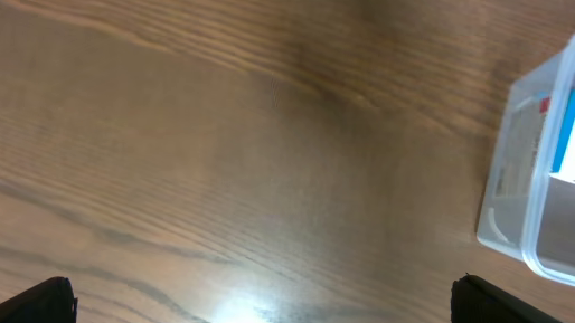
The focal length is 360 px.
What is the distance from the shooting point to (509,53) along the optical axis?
36.5 cm

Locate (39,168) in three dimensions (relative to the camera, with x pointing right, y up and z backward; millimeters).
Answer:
(-256, -7, -362)

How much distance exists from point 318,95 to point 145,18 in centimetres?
19.9

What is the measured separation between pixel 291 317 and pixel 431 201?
0.569 ft

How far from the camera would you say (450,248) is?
347 mm

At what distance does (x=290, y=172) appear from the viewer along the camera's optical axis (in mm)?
357

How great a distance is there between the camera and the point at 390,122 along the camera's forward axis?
36.0 centimetres

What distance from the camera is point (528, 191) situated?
0.26 metres

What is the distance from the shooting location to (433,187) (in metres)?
0.35

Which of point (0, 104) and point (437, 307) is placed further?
point (0, 104)

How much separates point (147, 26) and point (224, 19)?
8.2 cm

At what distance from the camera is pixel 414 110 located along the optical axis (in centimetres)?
36.1

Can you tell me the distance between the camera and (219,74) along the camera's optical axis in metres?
0.37

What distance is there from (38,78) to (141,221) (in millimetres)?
190

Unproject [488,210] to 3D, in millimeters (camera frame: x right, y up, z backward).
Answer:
(183, -45, -337)

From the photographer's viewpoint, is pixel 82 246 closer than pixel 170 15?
Yes

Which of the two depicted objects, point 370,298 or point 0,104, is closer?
point 370,298

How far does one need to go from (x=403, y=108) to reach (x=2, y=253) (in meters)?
0.43

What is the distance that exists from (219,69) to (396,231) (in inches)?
9.32

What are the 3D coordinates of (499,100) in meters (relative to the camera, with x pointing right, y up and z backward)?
(0.206, 0.060, -0.360)

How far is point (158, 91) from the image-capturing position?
36.8cm
